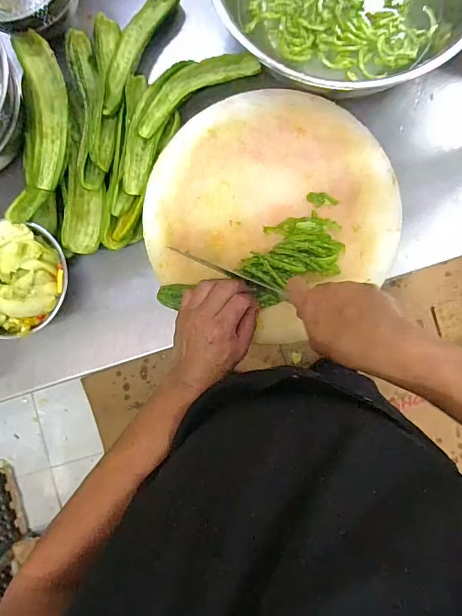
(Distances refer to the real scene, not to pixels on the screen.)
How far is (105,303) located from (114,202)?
16.0cm

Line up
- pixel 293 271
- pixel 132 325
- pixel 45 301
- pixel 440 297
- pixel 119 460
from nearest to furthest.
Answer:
pixel 119 460
pixel 293 271
pixel 45 301
pixel 132 325
pixel 440 297

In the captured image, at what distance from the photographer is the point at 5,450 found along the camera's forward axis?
1.61 meters

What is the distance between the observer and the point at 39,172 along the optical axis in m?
0.58

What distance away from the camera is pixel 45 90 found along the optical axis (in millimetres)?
584

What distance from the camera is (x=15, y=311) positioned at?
1.869 ft

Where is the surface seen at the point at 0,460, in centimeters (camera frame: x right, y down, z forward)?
(-91.7, 60.8, 160.7)

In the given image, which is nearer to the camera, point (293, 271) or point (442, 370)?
point (442, 370)

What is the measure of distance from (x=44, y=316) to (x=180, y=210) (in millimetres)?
249

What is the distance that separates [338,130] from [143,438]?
19.03 inches

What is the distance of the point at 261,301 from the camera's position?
547 millimetres

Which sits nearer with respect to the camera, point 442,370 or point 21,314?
point 442,370

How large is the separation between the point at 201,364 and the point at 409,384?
0.23 metres

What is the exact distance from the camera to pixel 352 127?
568mm

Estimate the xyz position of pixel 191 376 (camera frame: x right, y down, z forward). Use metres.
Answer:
(-0.048, 0.082, 0.485)

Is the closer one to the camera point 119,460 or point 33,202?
point 119,460

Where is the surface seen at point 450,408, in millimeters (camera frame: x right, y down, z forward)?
(189, 86, 349)

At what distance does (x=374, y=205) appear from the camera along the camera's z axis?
1.850 ft

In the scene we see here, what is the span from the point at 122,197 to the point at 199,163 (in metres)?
0.13

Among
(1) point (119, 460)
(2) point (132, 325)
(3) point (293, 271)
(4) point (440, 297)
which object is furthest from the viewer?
(4) point (440, 297)

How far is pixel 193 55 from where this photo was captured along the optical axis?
0.70m

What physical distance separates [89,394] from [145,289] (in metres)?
1.07

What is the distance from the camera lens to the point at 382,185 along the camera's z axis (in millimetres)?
562
